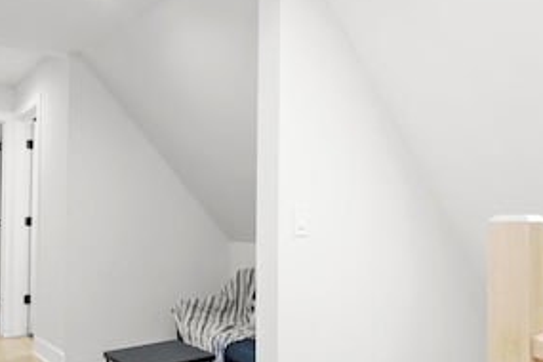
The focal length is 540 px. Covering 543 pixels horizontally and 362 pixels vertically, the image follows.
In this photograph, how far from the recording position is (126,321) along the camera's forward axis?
398cm

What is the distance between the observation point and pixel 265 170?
208cm

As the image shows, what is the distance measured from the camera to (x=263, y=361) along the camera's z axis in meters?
2.00

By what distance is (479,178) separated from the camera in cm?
243

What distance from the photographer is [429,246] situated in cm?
264

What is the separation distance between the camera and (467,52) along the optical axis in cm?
207

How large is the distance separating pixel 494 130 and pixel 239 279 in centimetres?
238

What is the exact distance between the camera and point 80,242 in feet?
12.5

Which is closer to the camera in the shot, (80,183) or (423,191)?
(423,191)

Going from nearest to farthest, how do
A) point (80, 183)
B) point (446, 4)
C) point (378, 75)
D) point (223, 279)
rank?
1. point (446, 4)
2. point (378, 75)
3. point (80, 183)
4. point (223, 279)

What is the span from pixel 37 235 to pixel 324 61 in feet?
9.74

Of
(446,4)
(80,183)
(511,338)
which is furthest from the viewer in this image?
(80,183)

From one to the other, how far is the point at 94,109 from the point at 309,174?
238 centimetres

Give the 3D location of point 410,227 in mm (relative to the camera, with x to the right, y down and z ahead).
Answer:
(666, 228, 2534)

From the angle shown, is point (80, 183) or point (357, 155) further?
point (80, 183)

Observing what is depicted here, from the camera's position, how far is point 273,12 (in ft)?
6.95

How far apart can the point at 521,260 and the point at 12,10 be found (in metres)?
3.08

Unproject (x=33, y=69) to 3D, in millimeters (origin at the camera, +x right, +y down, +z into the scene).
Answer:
(-1863, -858, 4448)

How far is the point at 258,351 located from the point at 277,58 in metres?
1.12

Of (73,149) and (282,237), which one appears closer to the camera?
(282,237)

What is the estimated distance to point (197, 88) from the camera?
331 cm

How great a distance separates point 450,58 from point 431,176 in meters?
0.65

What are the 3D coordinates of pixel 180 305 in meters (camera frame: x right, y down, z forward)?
(-0.68, 0.95, 4.03)
